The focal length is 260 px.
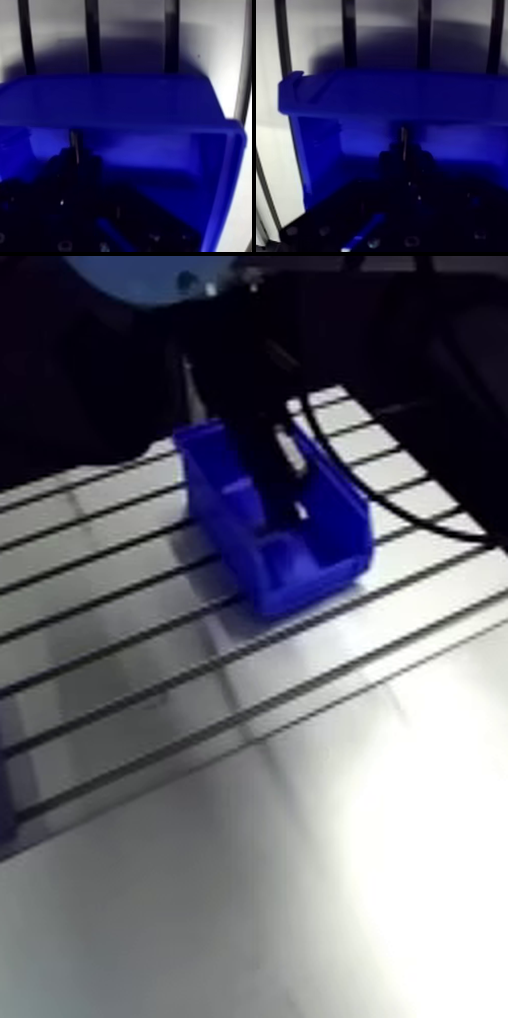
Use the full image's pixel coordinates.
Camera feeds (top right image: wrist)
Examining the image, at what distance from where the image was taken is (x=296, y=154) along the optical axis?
221 mm

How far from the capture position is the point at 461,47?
0.531ft

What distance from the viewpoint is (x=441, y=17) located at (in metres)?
0.154

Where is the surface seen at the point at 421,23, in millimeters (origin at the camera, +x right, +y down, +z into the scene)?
(28, -69, 164)

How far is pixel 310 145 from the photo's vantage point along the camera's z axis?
176 mm

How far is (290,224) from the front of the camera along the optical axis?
92 millimetres

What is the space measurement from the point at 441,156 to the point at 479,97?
8.4cm

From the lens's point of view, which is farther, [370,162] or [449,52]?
[370,162]

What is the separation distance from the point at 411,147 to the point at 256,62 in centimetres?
13.3

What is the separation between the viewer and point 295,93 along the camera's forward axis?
130mm

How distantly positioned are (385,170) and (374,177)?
64 mm

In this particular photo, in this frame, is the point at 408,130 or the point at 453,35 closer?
the point at 453,35

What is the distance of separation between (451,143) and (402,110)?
0.317 feet

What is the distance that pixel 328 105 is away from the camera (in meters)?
0.119

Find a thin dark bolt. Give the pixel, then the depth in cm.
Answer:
(404, 138), 18.1 cm

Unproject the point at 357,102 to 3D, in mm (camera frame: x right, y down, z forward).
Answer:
(-12, -11, 121)

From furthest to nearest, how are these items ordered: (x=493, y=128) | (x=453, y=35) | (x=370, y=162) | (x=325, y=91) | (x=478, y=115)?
(x=370, y=162) > (x=493, y=128) > (x=453, y=35) > (x=325, y=91) > (x=478, y=115)

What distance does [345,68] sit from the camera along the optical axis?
0.564ft
